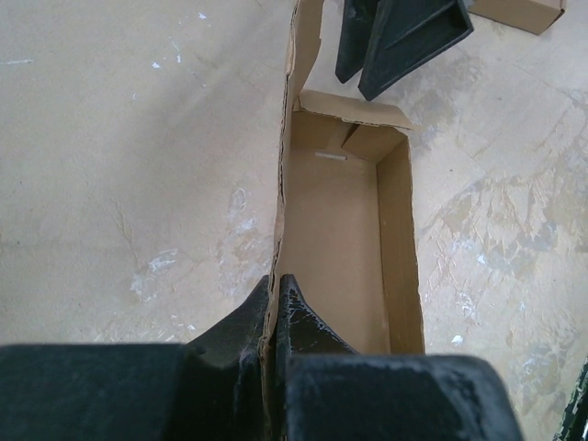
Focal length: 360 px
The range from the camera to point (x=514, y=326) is 12 inches.
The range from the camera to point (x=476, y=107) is 14 inches.
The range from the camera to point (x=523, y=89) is 15 inches.
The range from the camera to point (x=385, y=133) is 11 inches.
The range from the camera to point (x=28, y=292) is 10 inches.
